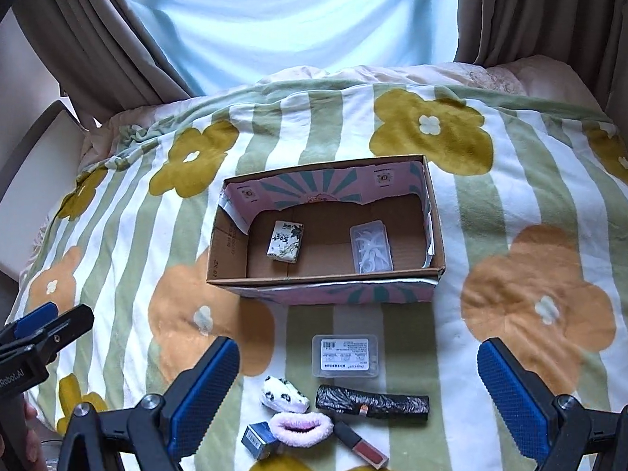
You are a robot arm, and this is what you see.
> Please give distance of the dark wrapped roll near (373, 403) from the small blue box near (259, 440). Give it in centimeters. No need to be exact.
approx 15 cm
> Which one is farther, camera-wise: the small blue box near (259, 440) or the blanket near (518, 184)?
I'd go with the blanket.
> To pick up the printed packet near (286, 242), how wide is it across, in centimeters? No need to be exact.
Just about 5 cm.
